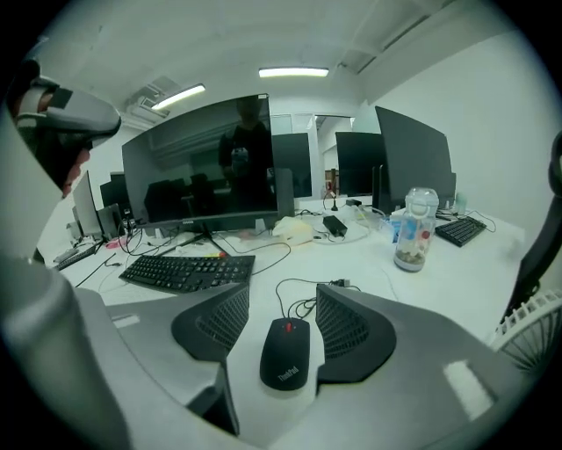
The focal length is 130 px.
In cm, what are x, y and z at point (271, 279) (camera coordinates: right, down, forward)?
(-2.4, 13.1, 27.9)

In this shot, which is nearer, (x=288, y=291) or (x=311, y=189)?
(x=288, y=291)

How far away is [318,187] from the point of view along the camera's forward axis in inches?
113.73

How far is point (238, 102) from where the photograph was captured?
289mm

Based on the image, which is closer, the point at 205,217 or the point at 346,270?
the point at 346,270

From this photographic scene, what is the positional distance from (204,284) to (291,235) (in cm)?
27.3

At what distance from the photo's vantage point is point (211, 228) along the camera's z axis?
1.799 feet

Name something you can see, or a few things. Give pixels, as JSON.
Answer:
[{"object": "mouse cable", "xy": [299, 303]}, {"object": "tabletop", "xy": [464, 277]}]

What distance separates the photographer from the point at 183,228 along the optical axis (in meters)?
0.519

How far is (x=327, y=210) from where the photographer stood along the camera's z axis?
2.239ft

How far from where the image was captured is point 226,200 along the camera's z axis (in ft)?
1.252

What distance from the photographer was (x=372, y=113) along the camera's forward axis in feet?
5.702

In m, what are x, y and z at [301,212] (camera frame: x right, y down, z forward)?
(0.111, -0.049, 0.757)

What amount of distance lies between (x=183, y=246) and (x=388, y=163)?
0.796m

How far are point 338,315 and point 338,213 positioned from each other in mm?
628

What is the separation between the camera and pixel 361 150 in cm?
65.7

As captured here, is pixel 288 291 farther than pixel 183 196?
No

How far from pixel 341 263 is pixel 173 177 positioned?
0.561m
